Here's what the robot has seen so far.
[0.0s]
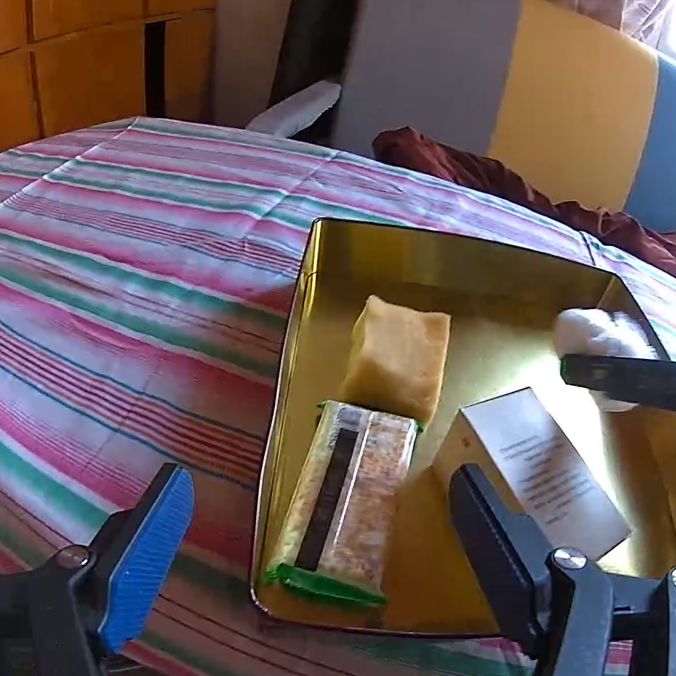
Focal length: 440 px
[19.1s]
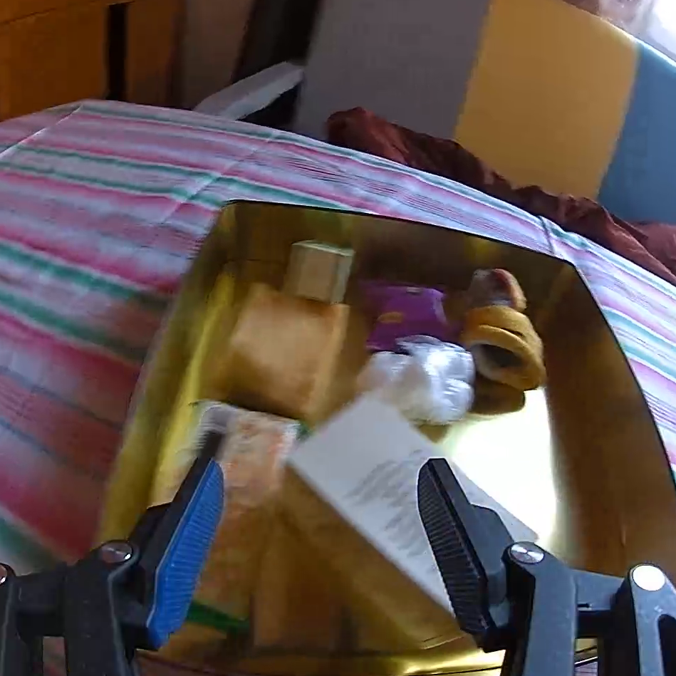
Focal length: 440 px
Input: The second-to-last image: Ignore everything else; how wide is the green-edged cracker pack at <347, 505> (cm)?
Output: about 4.8 centimetres
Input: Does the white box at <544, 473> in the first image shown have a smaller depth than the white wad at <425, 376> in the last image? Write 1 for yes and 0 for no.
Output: 1
